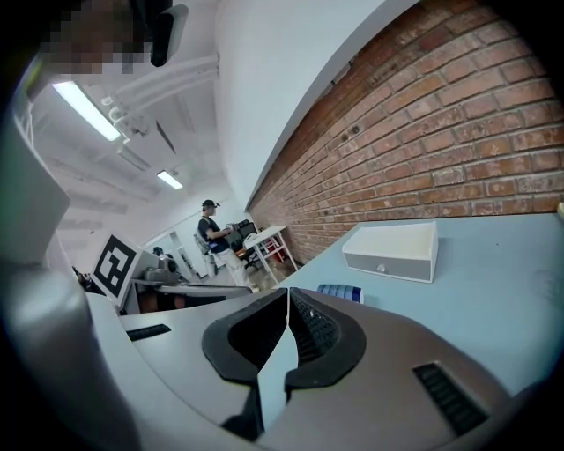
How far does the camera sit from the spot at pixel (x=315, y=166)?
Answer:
31.5 in.
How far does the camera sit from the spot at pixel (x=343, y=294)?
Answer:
9.3 in.
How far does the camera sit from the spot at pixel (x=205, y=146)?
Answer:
104.5 in.
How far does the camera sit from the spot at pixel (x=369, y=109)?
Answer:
14.5 in.
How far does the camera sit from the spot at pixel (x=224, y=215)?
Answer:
163.4 in.
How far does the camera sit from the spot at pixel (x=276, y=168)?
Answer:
49.6 in.
